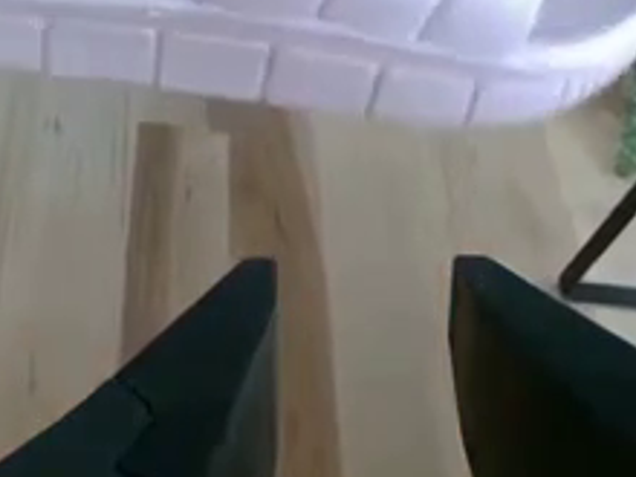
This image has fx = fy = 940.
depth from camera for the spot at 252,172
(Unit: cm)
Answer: It's 44.4 centimetres away.
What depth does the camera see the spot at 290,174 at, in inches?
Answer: Close to 17.7 inches.
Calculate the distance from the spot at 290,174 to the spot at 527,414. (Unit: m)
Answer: Around 0.370 metres, point to point.
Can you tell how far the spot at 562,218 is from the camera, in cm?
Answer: About 48.7 centimetres.
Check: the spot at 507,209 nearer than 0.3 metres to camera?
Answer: No.
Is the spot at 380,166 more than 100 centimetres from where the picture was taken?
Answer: No.
